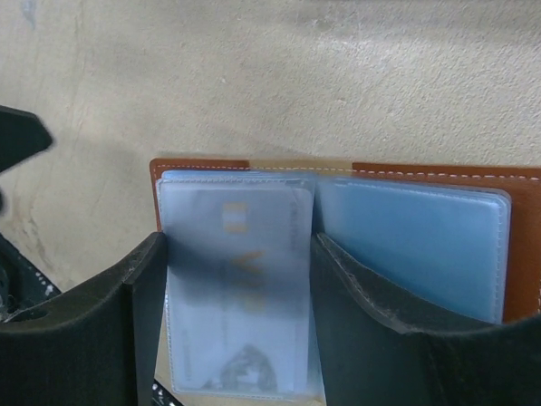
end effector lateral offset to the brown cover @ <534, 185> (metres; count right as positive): 0.083
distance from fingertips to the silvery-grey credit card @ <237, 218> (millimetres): 13
